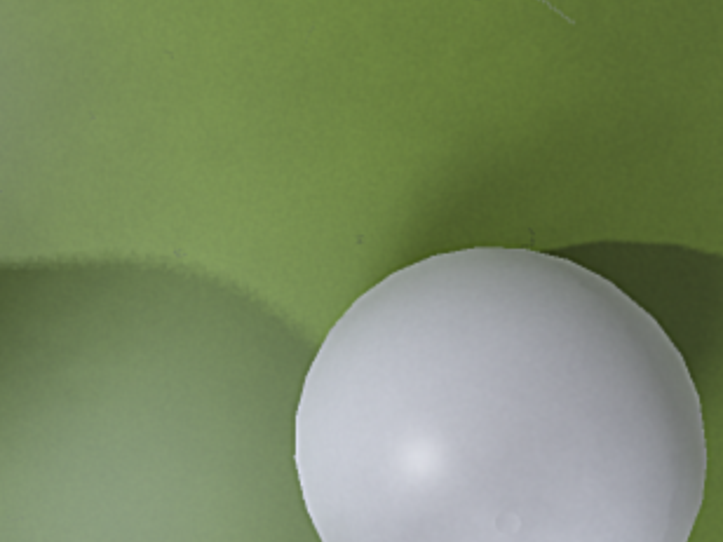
> What's the camera's distance to the ball at (501, 446)?
11.2 centimetres
> I'm trying to tell which is farther from the camera, pixel (369, 327) or pixel (5, 252).
pixel (5, 252)
> depth from camera for pixel (550, 15)
15.8 centimetres
> Between the ball at (501, 446) and pixel (5, 252), what's the distance?
10.3 centimetres
> Work out how far pixel (43, 357) is from the camera's viewpoint.
17.1 centimetres
> What is the true 3D distance from pixel (43, 357) to pixel (550, 15)?
10.7 centimetres
